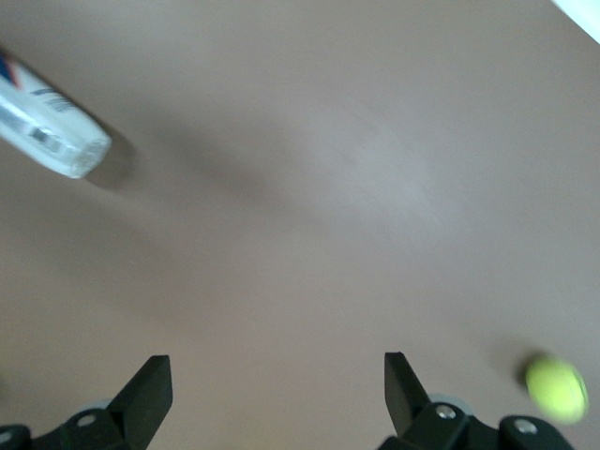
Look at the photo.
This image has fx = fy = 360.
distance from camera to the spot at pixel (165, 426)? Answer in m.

Around 0.539 m.

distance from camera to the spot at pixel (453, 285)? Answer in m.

Around 0.491 m.

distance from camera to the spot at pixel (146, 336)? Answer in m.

Around 0.506 m.

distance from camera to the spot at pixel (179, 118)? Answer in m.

Around 0.439 m.

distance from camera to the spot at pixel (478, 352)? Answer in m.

Around 0.515 m.

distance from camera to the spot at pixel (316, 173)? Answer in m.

Around 0.456 m.

